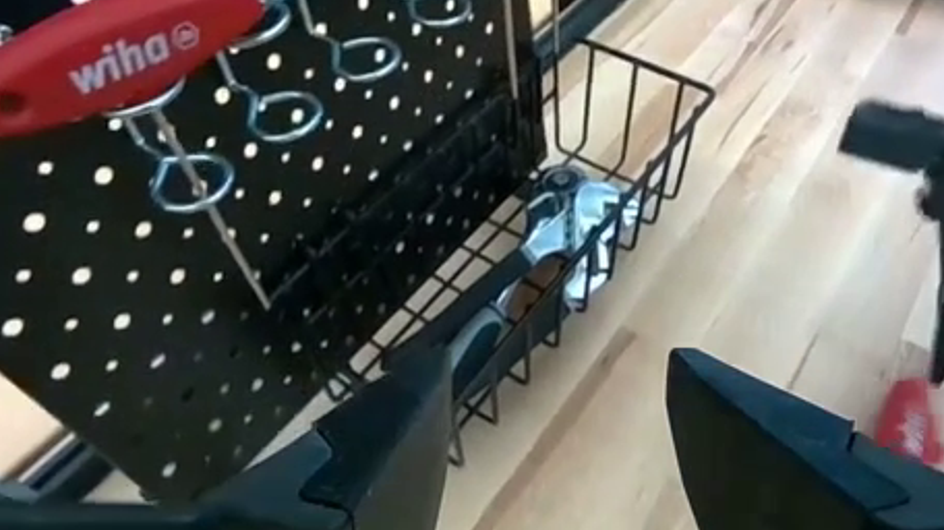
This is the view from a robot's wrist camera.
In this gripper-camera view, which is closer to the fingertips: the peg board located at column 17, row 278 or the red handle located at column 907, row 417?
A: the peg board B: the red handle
A
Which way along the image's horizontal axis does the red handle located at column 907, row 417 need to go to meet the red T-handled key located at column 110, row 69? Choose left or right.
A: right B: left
B
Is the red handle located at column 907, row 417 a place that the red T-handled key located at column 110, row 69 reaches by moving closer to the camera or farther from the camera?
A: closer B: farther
B
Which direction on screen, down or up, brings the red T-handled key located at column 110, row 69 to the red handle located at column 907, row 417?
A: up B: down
B
